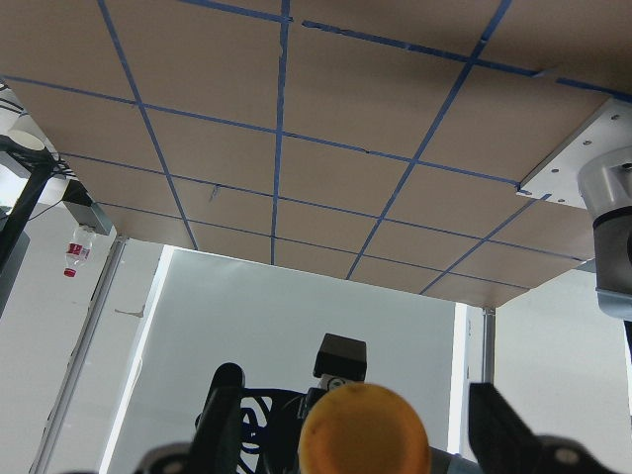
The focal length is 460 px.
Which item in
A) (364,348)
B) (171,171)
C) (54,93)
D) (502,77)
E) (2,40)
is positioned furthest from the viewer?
(171,171)

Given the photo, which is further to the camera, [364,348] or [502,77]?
[502,77]

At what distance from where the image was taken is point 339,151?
2.626 feet

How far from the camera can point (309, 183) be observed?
920 mm

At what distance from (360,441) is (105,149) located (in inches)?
37.19

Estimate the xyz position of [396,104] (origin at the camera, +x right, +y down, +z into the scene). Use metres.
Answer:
(0.117, -0.194, 0.665)

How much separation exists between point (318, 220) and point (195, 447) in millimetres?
963

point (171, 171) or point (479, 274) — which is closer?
point (171, 171)

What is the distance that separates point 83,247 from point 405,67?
1155 mm

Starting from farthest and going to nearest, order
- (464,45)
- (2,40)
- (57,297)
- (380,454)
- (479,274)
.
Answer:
(57,297)
(479,274)
(2,40)
(464,45)
(380,454)

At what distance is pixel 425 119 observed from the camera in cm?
68.4

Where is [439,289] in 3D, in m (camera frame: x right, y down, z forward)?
(0.375, 0.159, 1.385)

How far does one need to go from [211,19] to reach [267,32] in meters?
0.072

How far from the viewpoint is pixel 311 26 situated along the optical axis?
22.08 inches

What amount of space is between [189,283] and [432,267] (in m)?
1.503

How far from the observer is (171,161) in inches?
36.85

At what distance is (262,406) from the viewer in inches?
12.90

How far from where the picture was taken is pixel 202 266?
2391 millimetres

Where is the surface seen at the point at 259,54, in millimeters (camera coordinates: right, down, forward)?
(-76, -247, 620)

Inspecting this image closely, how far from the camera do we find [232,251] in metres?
1.378

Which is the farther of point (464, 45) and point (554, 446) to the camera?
point (464, 45)

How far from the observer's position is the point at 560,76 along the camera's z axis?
0.566 m

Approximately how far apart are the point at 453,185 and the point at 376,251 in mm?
388
